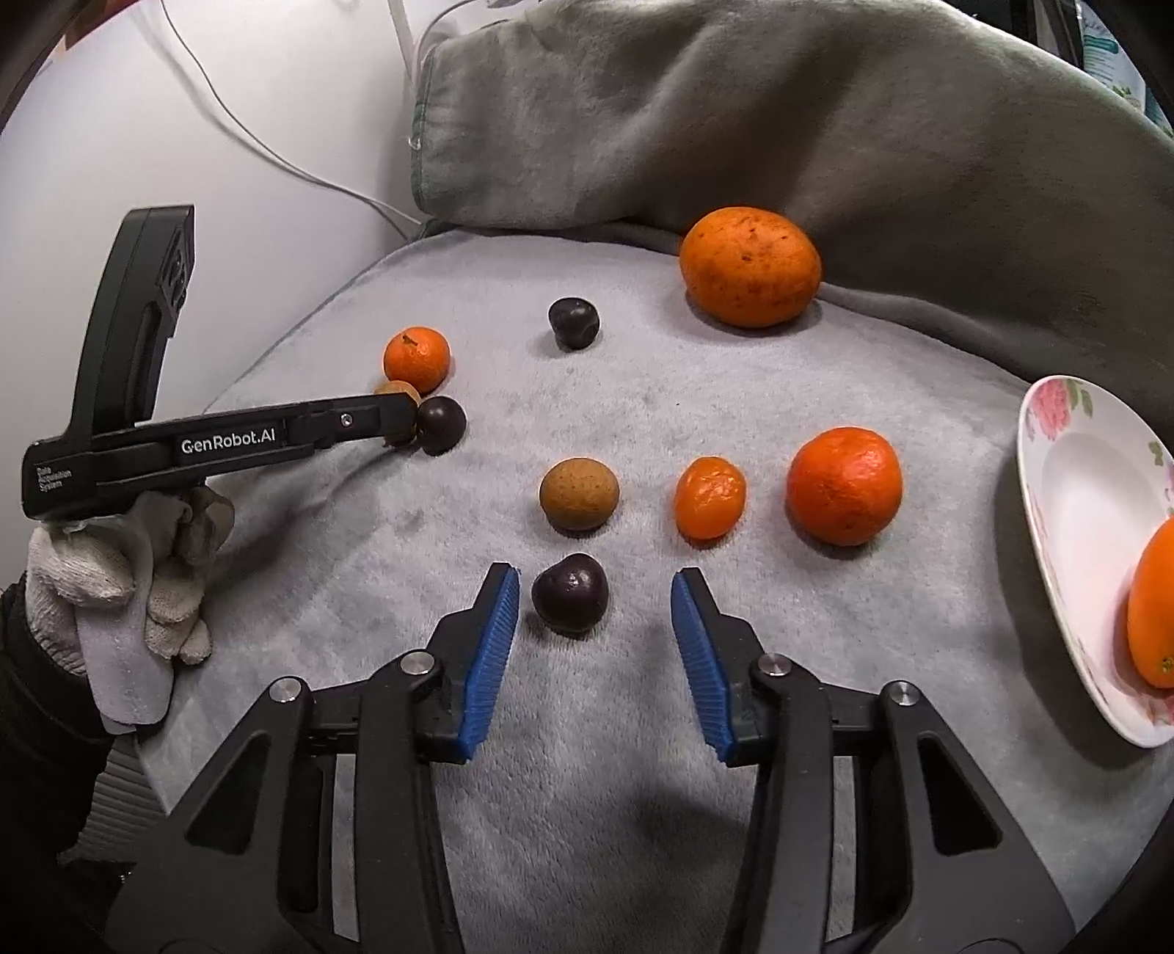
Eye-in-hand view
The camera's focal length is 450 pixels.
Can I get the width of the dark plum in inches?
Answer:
1.0 inches
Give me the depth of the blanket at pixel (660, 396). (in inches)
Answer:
7.6 inches
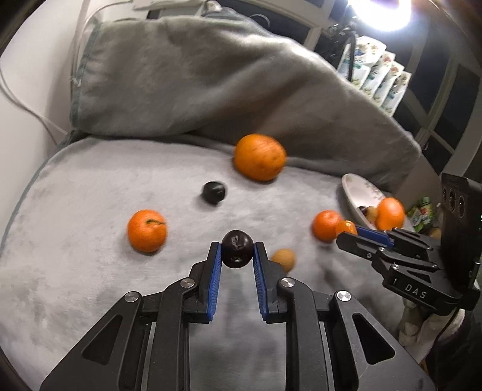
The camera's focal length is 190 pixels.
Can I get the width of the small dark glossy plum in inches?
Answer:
0.8 inches
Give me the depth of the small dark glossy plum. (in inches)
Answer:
4.3 inches
